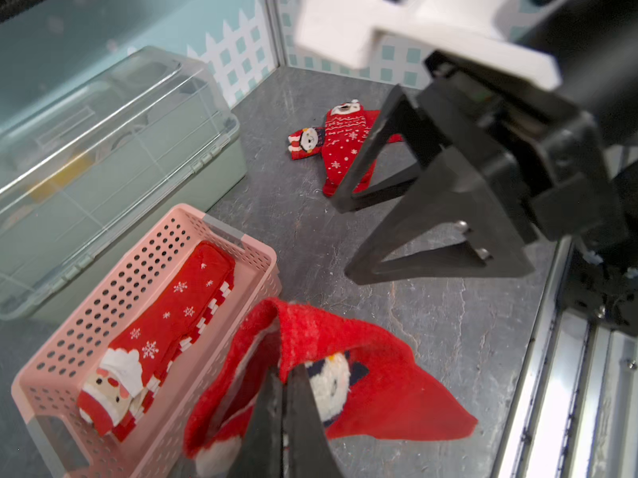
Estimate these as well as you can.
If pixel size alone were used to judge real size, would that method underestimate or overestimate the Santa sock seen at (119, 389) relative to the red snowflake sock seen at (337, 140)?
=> Overestimate
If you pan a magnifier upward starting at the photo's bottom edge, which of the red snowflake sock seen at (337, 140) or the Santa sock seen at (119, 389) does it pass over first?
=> The Santa sock
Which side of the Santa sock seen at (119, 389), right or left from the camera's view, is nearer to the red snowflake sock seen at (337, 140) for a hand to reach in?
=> Right
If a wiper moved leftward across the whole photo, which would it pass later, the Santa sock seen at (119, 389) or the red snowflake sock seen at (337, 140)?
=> The Santa sock
